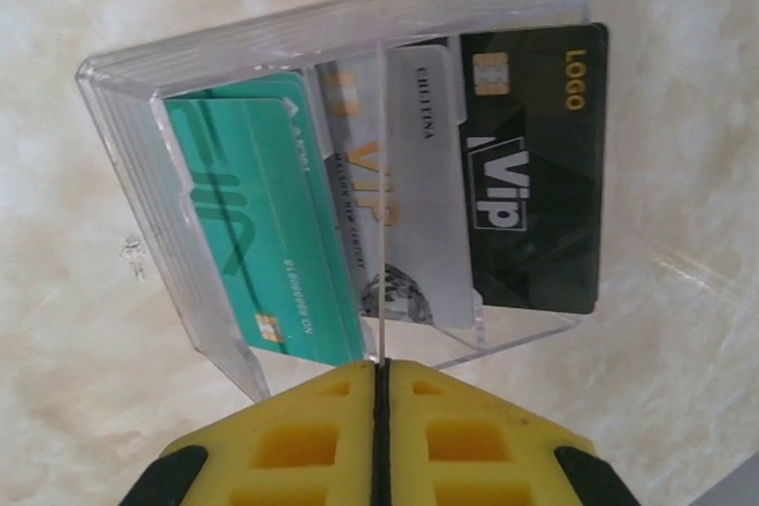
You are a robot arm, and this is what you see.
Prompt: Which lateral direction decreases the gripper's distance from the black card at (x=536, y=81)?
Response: Right.

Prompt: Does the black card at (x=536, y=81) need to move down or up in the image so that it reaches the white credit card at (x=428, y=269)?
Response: Down.

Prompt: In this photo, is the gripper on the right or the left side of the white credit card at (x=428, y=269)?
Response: Left.

